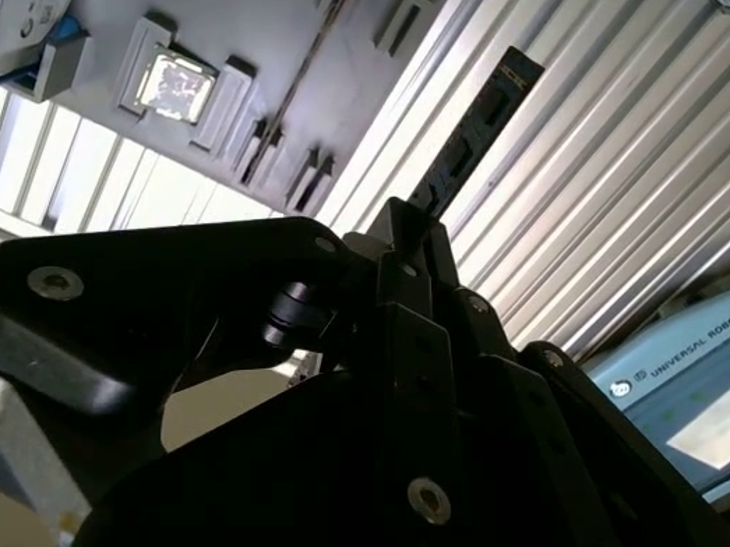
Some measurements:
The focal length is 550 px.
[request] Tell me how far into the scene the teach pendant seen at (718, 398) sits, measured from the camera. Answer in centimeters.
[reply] 42.5 cm
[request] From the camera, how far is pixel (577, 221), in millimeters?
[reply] 375 mm
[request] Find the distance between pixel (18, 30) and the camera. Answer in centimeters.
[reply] 25.1 cm
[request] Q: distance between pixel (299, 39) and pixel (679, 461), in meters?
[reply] 0.454 m
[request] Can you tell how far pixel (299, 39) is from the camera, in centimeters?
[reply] 30.3 cm
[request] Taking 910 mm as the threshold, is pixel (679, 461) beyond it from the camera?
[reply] no
